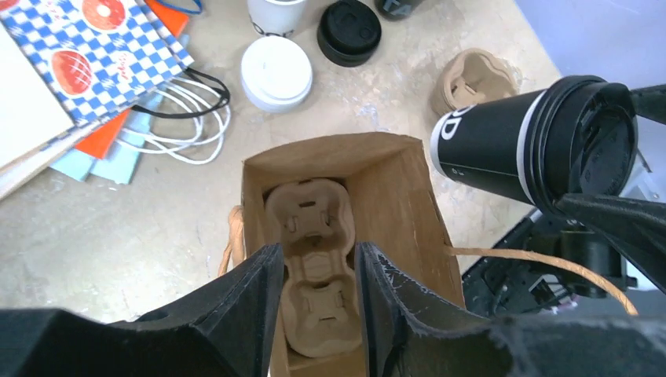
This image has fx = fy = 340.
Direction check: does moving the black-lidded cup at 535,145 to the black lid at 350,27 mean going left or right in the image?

left

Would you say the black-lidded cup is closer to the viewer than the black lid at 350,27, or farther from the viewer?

closer

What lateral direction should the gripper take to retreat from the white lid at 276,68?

right

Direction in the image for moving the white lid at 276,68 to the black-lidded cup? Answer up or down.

down

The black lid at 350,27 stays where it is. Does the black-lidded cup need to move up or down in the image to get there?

up

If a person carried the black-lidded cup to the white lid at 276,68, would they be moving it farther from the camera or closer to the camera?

farther

